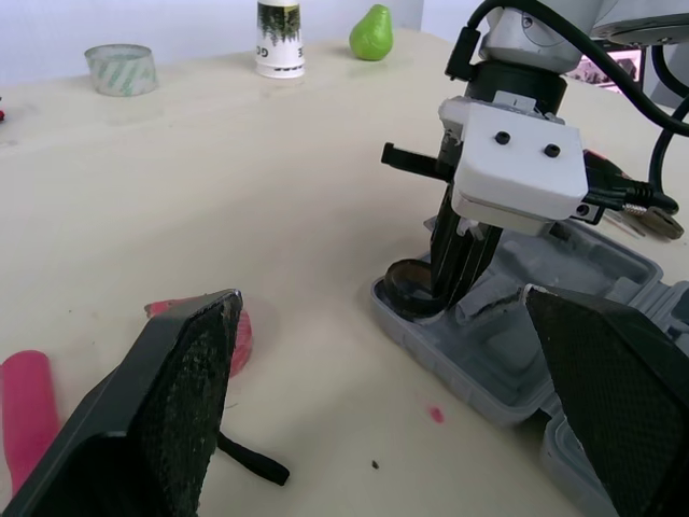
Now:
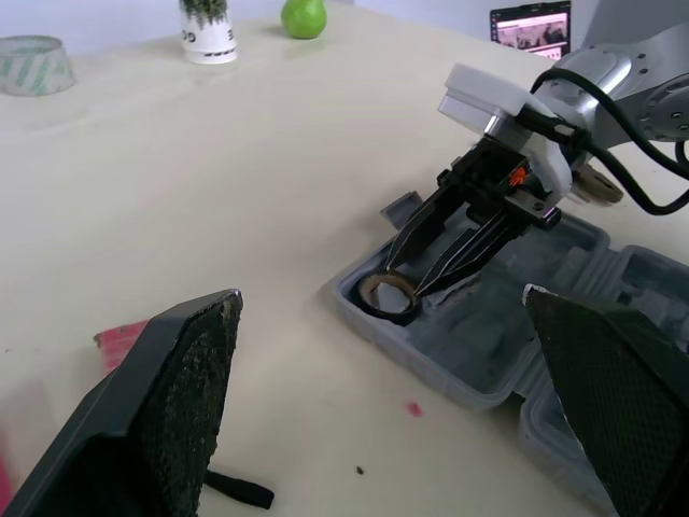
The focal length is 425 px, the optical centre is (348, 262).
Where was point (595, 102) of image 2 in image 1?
[654, 129]
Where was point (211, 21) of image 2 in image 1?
[284, 38]
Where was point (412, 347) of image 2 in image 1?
[441, 353]
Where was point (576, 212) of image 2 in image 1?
[628, 243]
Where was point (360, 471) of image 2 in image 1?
[375, 465]
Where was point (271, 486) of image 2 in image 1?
[289, 465]
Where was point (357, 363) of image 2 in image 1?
[385, 363]
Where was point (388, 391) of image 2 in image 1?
[412, 393]
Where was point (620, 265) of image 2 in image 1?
[672, 299]
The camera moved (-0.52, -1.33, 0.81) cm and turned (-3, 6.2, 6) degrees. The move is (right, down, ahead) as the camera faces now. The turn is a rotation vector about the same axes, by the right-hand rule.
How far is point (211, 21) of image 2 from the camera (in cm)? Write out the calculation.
Same point in image 1: (284, 38)
Lens distortion: small
Corrected for the turn = (284, 38) rotated by (3, -6.2, -6) degrees = (208, 13)
Shift in y = 13 − 21 = -8 px, too small to triangulate
Estimated depth ≈ 59.4 cm
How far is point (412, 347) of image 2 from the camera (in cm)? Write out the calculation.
Same point in image 1: (441, 353)
Lens distortion: small
Corrected for the turn = (441, 353) rotated by (3, -6.2, -6) degrees = (401, 321)
Shift in y = 321 − 347 = -26 px
Pixels from centre = 321 − 262 = 59 px
Depth = (focal length × move down − pixels from centre × move ahead) ÷ shift = (425 × (-1.33) − 59 × 0.81) ÷ (-26) = (-565.25 − 47.79) ÷ (-26) = -613.04 ÷ (-26) = 23.6 cm
